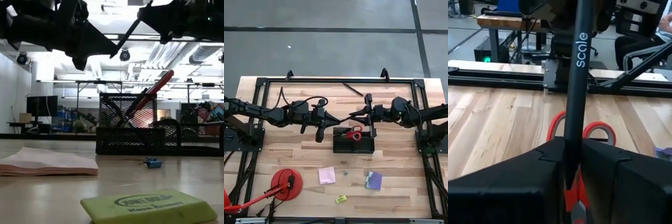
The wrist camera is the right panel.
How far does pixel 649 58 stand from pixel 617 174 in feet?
1.765

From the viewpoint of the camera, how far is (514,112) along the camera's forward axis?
0.469m

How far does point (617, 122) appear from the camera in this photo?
468 mm

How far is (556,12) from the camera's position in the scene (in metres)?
0.191

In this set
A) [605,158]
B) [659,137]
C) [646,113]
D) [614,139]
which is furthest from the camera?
[646,113]

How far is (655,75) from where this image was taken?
27.26 inches

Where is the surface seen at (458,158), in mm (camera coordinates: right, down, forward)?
(-175, 81, 342)

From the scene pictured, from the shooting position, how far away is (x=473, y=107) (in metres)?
0.473

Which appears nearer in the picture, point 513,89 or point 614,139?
point 614,139

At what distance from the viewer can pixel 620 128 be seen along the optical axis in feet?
1.479

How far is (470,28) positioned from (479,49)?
2.924 m

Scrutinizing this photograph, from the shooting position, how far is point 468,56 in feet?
9.888

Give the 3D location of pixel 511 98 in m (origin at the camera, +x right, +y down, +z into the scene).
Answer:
(-0.126, -0.034, 0.519)

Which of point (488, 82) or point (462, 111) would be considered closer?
point (462, 111)

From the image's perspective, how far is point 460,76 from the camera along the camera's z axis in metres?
0.564

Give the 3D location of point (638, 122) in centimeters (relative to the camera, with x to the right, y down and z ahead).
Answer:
(18.2, 2.5, 47.2)

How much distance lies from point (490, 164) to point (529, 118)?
14.7 centimetres

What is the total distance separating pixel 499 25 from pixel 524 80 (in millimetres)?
1057

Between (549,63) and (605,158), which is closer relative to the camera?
(605,158)

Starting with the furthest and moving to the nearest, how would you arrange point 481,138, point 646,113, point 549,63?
point 549,63
point 646,113
point 481,138

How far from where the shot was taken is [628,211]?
5.7cm

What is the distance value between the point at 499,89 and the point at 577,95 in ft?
1.601

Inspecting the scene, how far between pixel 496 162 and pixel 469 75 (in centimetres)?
35.4
